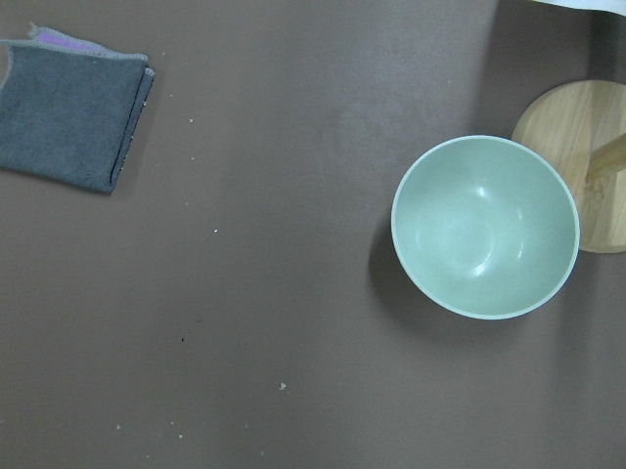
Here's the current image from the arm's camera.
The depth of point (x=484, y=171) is 35.6 centimetres.
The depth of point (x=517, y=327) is 36.6 centimetres.
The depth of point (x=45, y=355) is 36.6 centimetres.
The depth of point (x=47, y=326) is 37.0 centimetres.
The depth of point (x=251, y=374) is 36.2 centimetres.
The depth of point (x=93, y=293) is 37.4 centimetres.
